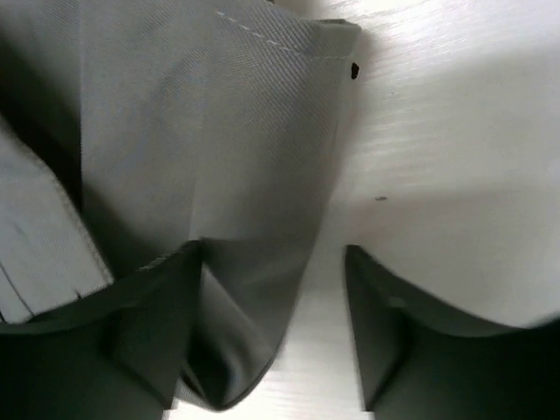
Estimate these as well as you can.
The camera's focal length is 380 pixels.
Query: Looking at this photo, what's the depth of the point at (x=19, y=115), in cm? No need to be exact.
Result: Approx. 17 cm.
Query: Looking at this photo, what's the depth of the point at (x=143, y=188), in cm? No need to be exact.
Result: Approx. 16 cm.
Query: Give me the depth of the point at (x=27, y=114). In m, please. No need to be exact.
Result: Approx. 0.17 m.
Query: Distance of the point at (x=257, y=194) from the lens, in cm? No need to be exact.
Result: Approx. 13 cm.
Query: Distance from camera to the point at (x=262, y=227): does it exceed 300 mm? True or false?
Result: False.
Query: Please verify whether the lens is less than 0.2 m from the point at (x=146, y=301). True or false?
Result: True.
